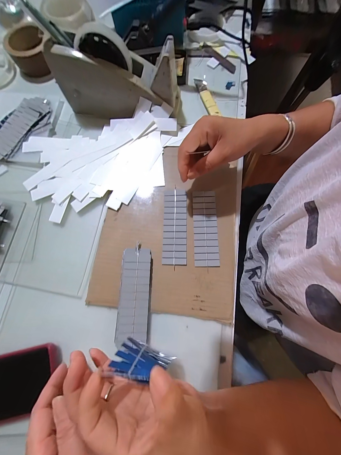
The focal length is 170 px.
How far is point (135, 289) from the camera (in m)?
0.25
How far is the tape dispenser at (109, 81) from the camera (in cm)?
30.2
